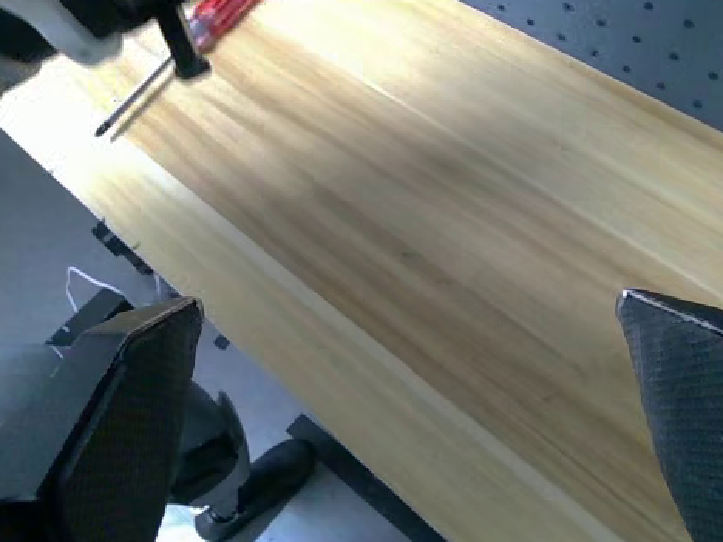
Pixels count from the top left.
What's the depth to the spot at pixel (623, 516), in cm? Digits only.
28.9
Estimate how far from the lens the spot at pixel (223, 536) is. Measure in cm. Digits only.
90.6
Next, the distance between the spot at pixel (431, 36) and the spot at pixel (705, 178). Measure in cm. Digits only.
20.9
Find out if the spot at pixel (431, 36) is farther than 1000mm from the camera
No
